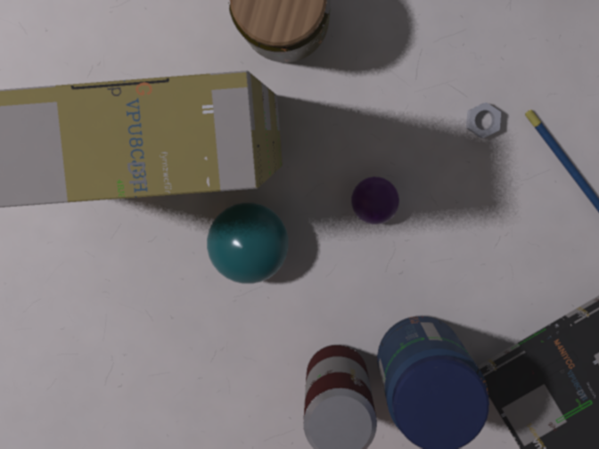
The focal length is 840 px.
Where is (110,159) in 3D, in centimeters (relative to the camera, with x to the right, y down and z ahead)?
(-9.6, -3.3, 43.1)

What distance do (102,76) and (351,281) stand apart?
27.4 centimetres

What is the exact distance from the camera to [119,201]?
72.5 centimetres

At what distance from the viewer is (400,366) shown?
2.016 feet

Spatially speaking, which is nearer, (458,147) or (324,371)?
(324,371)

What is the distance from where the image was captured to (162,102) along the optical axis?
1.403 ft

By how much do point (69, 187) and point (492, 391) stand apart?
422 millimetres

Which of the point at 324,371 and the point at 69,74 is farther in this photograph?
the point at 69,74

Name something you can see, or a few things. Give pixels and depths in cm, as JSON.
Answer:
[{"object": "ball", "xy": [374, 200], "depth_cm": 67.9}, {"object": "box", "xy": [95, 142], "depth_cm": 43.1}, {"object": "jar", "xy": [431, 384], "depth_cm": 59.5}, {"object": "can", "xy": [339, 400], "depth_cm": 60.1}]

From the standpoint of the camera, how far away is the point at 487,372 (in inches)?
27.78

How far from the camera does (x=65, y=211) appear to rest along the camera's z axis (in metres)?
0.73

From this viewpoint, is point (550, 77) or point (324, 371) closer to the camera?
point (324, 371)

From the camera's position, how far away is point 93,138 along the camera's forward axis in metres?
0.43

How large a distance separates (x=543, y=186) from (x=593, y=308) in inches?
4.34

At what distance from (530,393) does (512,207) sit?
0.517 ft

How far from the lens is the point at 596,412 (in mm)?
706

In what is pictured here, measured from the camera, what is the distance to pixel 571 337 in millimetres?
700

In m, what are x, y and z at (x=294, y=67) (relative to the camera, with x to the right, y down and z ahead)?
(-0.004, -0.132, 0.708)
